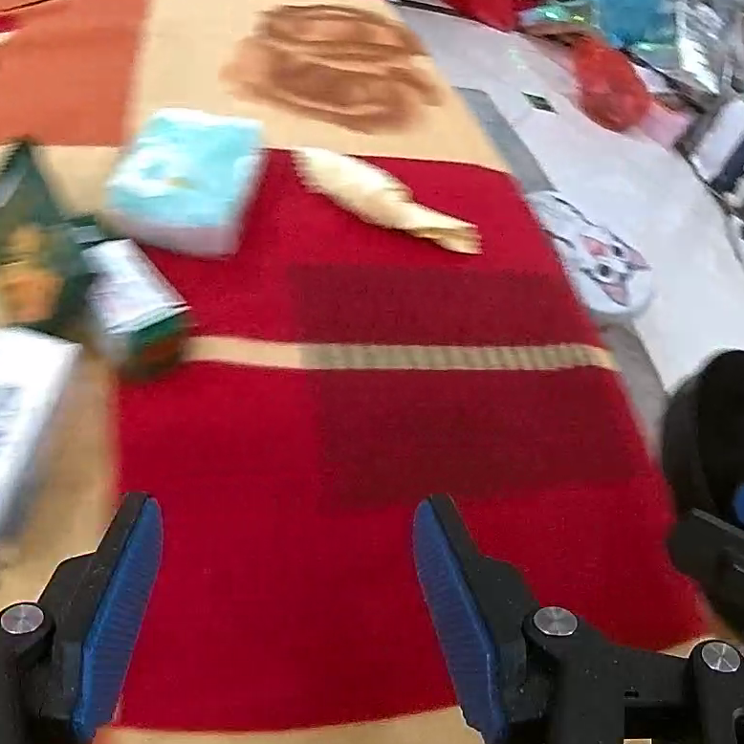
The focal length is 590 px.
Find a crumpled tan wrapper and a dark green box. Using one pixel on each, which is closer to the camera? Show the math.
Crumpled tan wrapper: at (386, 198), depth ≈ 26.8 cm
Dark green box: at (28, 241), depth ≈ 20.8 cm
Comparison: 20.8 < 26.8
Answer: dark green box
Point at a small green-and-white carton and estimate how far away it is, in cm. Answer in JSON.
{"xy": [138, 298], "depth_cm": 20.3}
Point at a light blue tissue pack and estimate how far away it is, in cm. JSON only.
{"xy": [190, 179], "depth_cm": 23.0}
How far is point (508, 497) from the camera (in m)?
0.207
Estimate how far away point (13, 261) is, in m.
0.211
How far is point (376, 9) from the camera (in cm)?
44.3
